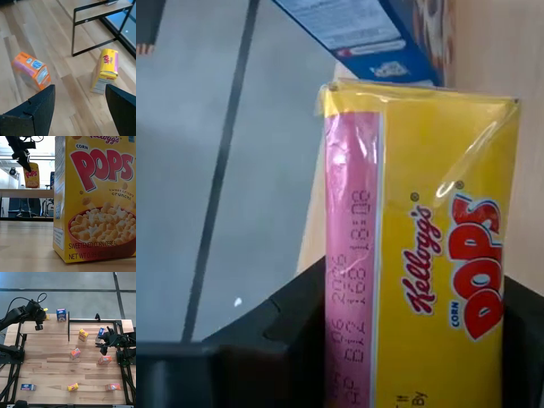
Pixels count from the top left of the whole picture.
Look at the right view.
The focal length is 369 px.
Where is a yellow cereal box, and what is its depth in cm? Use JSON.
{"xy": [416, 243], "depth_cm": 6.7}
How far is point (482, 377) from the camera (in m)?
0.069
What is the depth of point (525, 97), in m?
0.201
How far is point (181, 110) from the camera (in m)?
2.017
